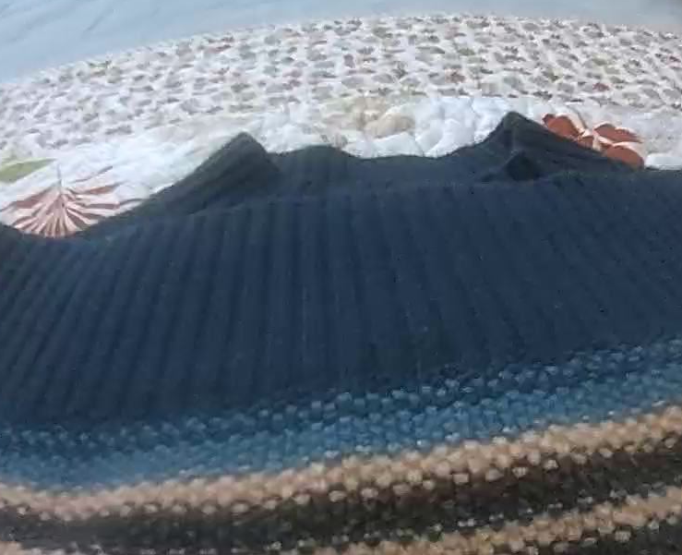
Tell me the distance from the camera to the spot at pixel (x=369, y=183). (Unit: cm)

23.3 cm

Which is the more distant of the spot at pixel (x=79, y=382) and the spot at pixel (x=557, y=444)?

The spot at pixel (x=79, y=382)

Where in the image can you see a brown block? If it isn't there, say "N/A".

N/A

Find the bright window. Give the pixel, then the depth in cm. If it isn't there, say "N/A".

N/A

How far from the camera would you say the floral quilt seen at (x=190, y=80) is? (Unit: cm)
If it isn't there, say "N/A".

37.5 cm

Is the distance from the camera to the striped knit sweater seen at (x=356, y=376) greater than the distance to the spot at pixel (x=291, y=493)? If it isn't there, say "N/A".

Yes

